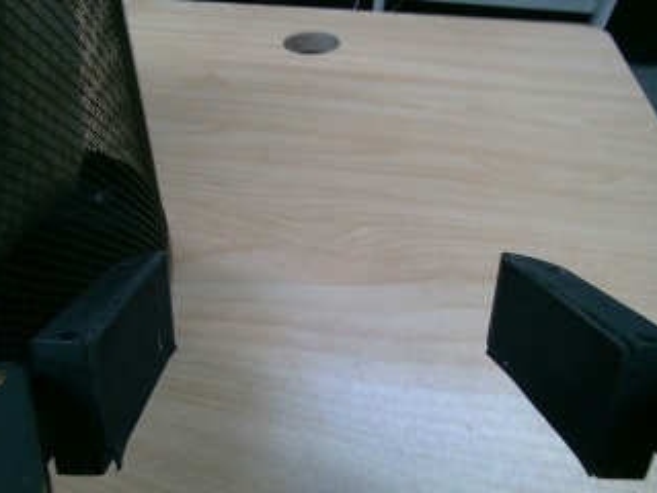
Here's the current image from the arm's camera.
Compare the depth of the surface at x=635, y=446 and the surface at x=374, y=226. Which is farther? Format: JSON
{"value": "surface at x=374, y=226"}

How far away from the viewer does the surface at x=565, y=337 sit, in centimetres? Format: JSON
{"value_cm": 8.0}

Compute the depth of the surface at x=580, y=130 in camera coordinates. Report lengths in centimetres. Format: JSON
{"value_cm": 29.5}

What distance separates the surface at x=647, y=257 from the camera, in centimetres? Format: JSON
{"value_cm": 22.0}

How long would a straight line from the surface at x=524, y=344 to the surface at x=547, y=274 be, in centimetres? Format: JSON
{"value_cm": 1.4}

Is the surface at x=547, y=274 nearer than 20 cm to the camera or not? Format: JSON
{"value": true}

